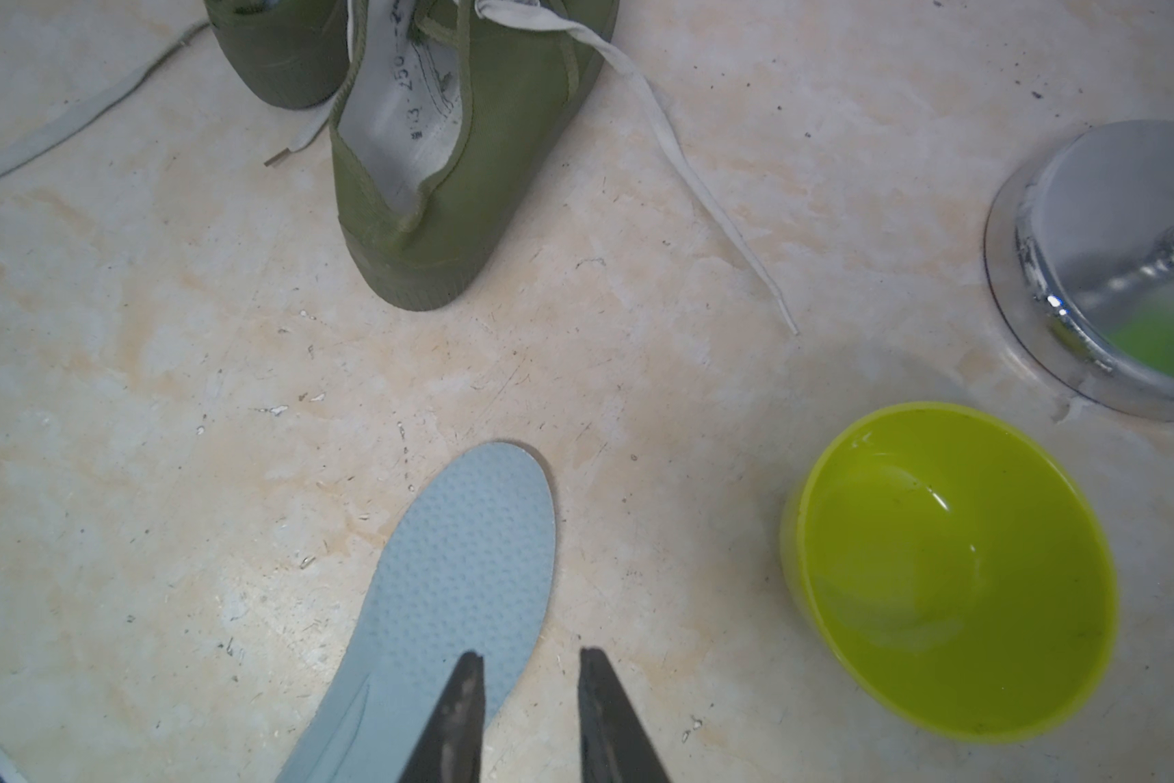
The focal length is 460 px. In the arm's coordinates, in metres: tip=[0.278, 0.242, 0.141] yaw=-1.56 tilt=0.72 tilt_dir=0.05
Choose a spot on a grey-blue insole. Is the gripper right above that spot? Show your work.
Grey-blue insole: at (462, 566)
Going straight down, the gripper lands at: (548, 583)
Gap right in the picture ≈ -0.041 m
Gap up in the picture ≈ 0.006 m
Picture right, in the arm's axes = (cos(yaw), sin(yaw)) = (cos(-1.56), sin(-1.56)) = (0.011, -1.000)
Picture up, in the arm's axes = (-sin(yaw), cos(yaw)) = (1.000, 0.011)
Move = gap right · picture right + gap up · picture up = -0.041 · (0.011, -1.000) + 0.006 · (1.000, 0.011) = (0.006, 0.041) m
Target = tip + move = (0.278, 0.242) + (0.006, 0.041) = (0.284, 0.283) m
Distance to move = √(0.006² + 0.041²) = 0.041 m
Lined up (within 0.02 m)? 0.041 ≥ 0.02, so no
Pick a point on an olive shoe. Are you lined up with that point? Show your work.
Olive shoe: at (451, 196)
Going straight down, the gripper lands at: (548, 583)
Gap right in the picture ≈ -0.042 m
Gap up in the picture ≈ 0.158 m
Picture right, in the arm's axes = (cos(yaw), sin(yaw)) = (cos(-1.56), sin(-1.56)) = (0.011, -1.000)
Picture up, in the arm's axes = (-sin(yaw), cos(yaw)) = (1.000, 0.011)
Move = gap right · picture right + gap up · picture up = -0.042 · (0.011, -1.000) + 0.158 · (1.000, 0.011) = (0.158, 0.044) m
Target = tip + move = (0.278, 0.242) + (0.158, 0.044) = (0.436, 0.286) m
Distance to move = √(0.158² + 0.044²) = 0.164 m
Lined up (within 0.02 m)? 0.164 ≥ 0.02, so no
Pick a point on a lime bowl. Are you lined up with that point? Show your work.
Lime bowl: at (951, 587)
Going straight down, the gripper lands at: (548, 583)
Gap right in the picture ≈ 0.180 m
Gap up in the picture ≈ 0.000 m
Picture right, in the arm's axes = (cos(yaw), sin(yaw)) = (cos(-1.56), sin(-1.56)) = (0.011, -1.000)
Picture up, in the arm's axes = (-sin(yaw), cos(yaw)) = (1.000, 0.011)
Move = gap right · picture right + gap up · picture up = 0.180 · (0.011, -1.000) + 0.000 · (1.000, 0.011) = (0.002, -0.180) m
Target = tip + move = (0.278, 0.242) + (0.002, -0.180) = (0.280, 0.062) m
Distance to move = √(0.002² + (-0.180)²) = 0.180 m
Lined up (within 0.02 m)? 0.180 ≥ 0.02, so no
